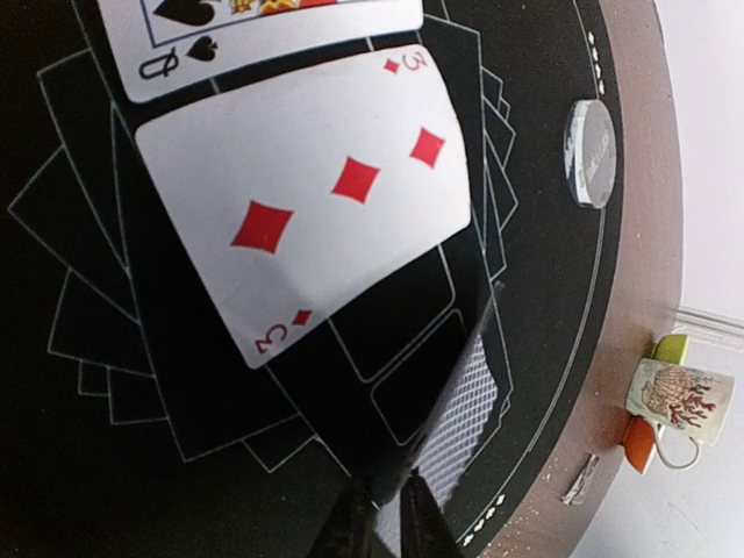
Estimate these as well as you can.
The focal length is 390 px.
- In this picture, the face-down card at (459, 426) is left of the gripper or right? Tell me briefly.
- Horizontally, the face-down card at (459, 426) is offset from the gripper to the right.
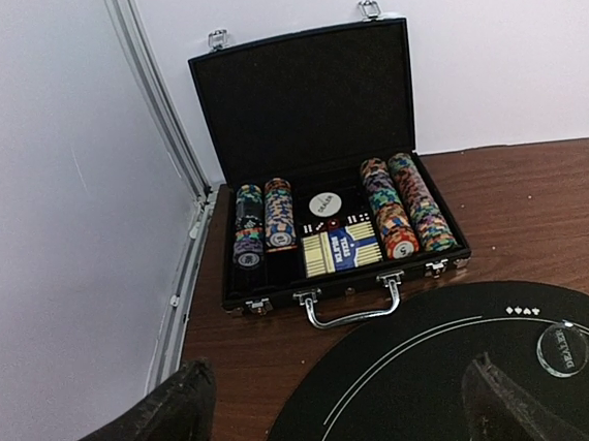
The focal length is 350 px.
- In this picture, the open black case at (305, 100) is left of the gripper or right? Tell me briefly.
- Horizontally, the open black case at (305, 100) is offset from the gripper to the left.
